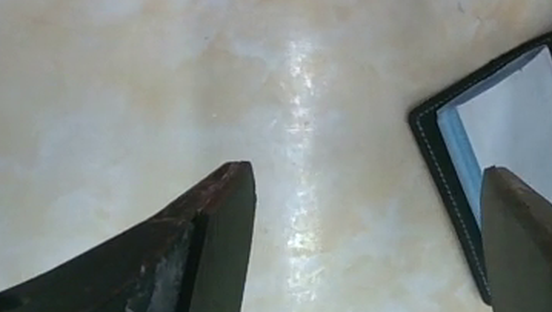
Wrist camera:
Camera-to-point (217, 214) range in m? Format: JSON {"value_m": 0.118}
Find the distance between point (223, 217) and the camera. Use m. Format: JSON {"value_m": 0.121}
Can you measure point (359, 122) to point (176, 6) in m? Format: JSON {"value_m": 0.089}
